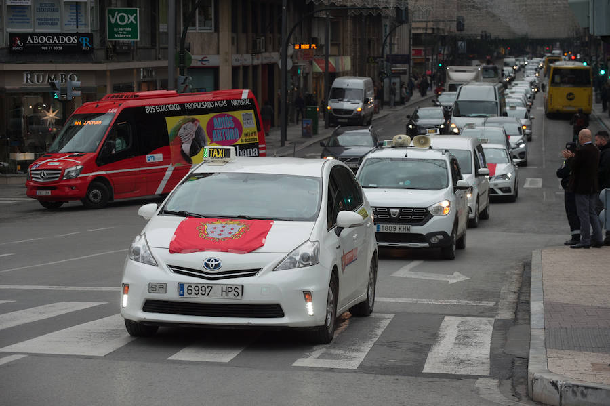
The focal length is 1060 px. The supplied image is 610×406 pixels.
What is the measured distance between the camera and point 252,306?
27.5 ft

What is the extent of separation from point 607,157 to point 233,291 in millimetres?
10406

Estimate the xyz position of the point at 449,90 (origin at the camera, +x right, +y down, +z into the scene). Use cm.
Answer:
(983, -768, 7206)

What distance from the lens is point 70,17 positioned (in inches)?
1446

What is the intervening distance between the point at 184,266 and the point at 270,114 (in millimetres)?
46240

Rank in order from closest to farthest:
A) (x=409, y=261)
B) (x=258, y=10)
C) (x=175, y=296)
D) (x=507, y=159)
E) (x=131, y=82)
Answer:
1. (x=175, y=296)
2. (x=409, y=261)
3. (x=507, y=159)
4. (x=131, y=82)
5. (x=258, y=10)

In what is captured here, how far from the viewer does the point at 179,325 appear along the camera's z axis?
8.45 m

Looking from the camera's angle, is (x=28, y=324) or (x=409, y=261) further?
(x=409, y=261)

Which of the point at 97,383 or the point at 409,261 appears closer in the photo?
the point at 97,383

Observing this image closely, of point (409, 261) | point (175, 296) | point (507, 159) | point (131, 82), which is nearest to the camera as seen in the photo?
point (175, 296)

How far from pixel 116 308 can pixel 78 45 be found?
89.0 ft

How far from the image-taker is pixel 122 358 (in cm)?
820

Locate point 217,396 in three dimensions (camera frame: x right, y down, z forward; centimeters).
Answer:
(-58, 128, 702)

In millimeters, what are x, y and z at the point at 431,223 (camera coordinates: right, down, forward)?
(1957, 315, 16344)

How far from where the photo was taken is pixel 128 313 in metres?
8.62

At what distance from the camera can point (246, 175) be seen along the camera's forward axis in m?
9.85

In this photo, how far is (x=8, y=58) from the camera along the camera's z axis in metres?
34.8

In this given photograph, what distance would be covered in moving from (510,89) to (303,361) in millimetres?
73988

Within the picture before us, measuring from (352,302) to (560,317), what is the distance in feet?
6.74

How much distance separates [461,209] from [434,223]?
1600mm

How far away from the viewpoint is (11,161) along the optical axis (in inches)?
1353

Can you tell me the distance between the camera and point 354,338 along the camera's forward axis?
9.44m
